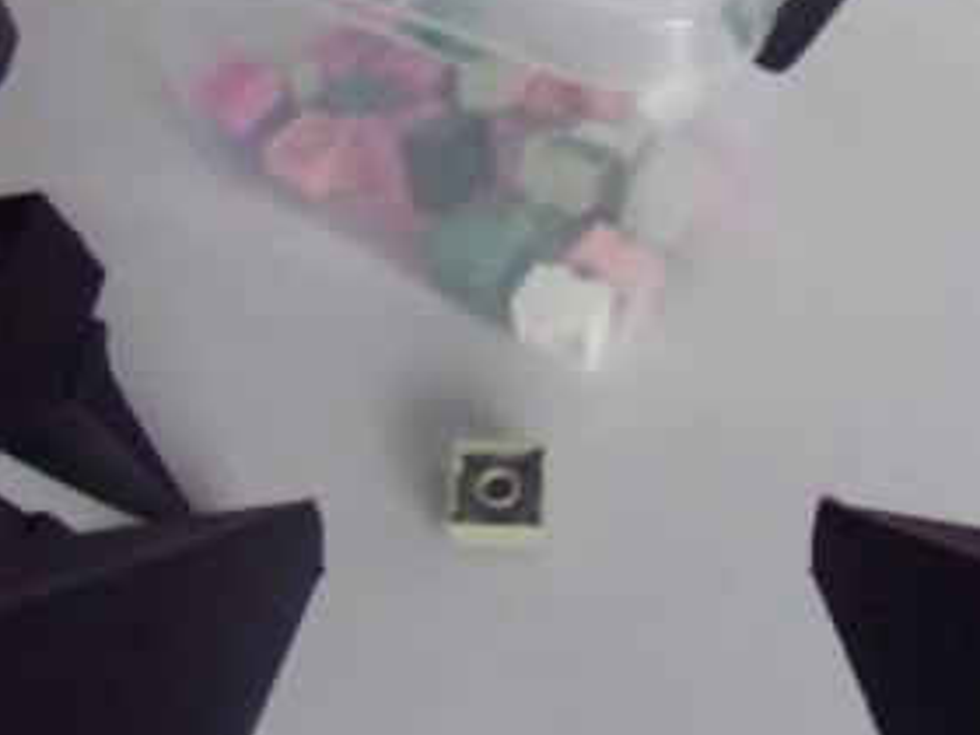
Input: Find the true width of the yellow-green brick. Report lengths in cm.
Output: 3.3
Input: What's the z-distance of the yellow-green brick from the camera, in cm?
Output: 25.9
